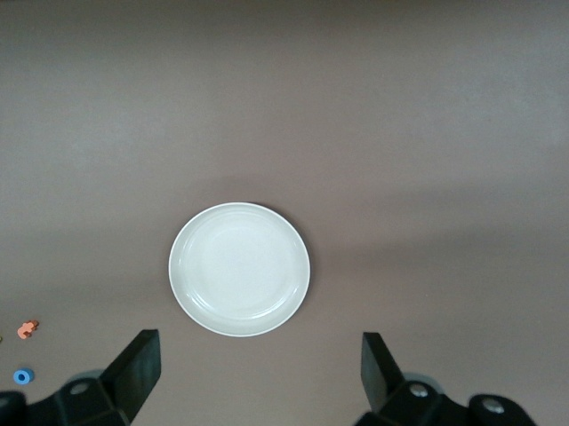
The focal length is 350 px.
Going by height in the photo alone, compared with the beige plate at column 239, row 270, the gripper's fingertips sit lower.
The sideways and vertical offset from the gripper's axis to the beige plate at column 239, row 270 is 5.5 centimetres to the left and 6.1 centimetres down.
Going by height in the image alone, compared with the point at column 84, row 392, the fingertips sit higher.
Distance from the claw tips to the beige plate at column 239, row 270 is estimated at 34.4 centimetres.
